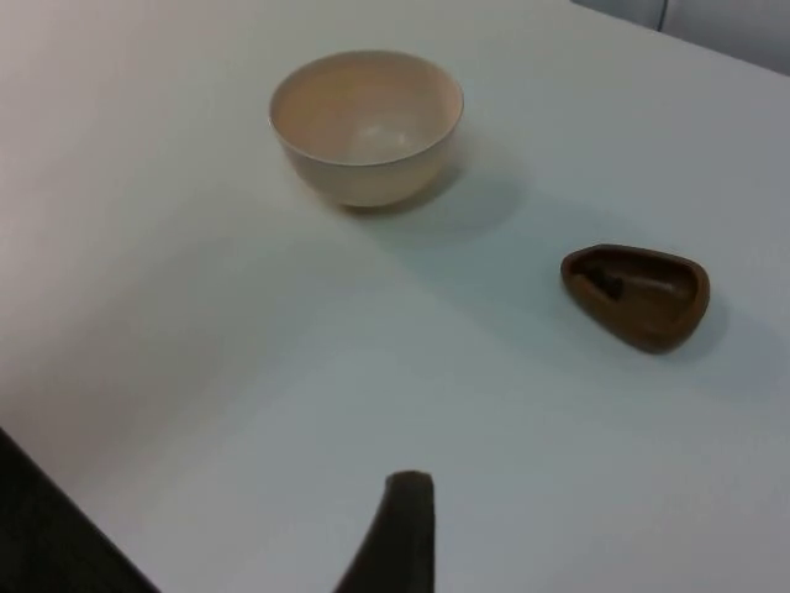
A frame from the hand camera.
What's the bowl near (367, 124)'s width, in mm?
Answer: 134 mm.
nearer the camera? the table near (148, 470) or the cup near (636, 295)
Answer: The table.
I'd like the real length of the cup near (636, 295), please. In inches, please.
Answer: 3.7 in.
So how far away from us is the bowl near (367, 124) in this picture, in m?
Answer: 0.630 m.
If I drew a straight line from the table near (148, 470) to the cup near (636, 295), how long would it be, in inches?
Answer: 13.0 in.
